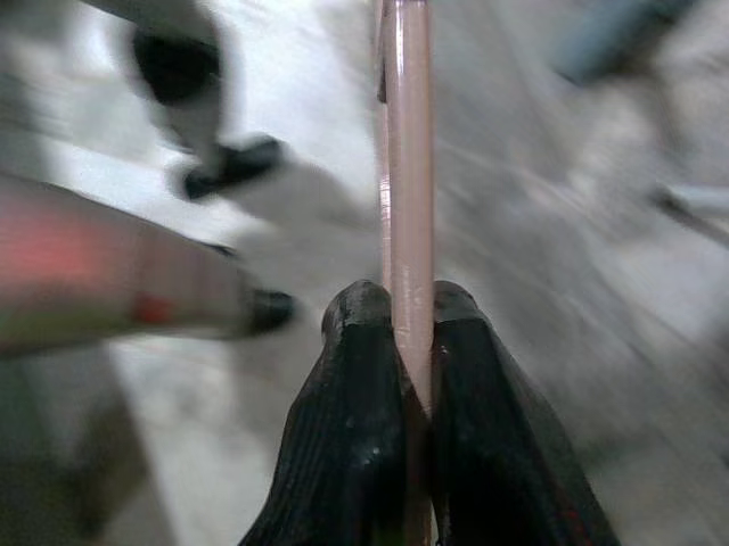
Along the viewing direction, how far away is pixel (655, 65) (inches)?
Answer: It's 35.2 inches away.
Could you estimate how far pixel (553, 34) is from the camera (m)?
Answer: Maybe 0.881 meters.
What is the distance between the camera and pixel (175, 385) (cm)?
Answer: Maybe 74.8 centimeters.
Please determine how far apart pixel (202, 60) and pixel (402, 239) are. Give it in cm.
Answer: The distance is about 46.0 centimeters.
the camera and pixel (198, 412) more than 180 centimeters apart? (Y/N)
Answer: N
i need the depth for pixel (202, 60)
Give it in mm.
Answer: Approximately 453 millimeters.
